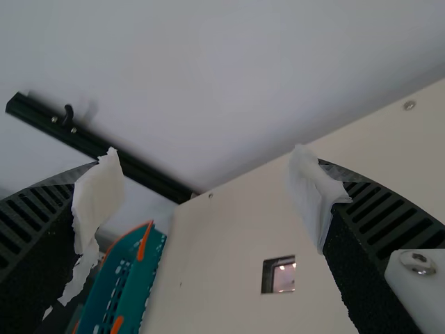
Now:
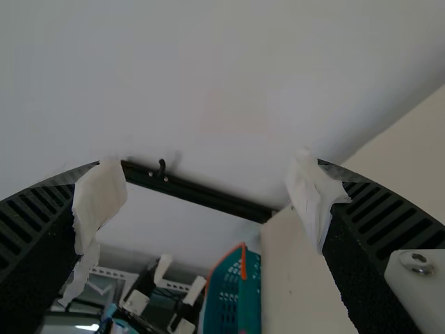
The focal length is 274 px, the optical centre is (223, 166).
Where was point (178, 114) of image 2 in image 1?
[94, 53]
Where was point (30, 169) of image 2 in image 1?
out of view
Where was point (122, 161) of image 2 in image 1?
[19, 94]
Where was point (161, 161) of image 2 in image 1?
[68, 106]
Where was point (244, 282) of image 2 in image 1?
[138, 263]
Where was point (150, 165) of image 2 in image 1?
[55, 109]
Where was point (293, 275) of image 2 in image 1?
[189, 267]
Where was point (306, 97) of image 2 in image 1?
[247, 76]
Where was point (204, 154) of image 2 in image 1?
[124, 113]
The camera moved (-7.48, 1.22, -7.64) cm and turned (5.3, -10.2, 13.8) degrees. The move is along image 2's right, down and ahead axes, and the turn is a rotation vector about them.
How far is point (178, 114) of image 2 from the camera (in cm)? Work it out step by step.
Match in image 1: (94, 53)
Lens distortion: small
Corrected for the turn = (94, 53) rotated by (-5.3, 10.2, -13.8) degrees = (134, 113)
Parallax in x = 134 − 178 = -44 px
Pixels from centre = 134 − 223 = -89 px
Depth = (focal length × move right − pixels from centre × move ahead) / parallax = (274 × (-7.48) − (-89) × (-7.64)) / (-44) = (-2049.52 − 679.96) / (-44) = -2729.48 / (-44) = 62.0 cm
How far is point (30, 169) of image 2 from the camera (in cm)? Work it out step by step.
Match in image 1: out of view, so can't triangulate
Estimated depth ≈ 83.2 cm
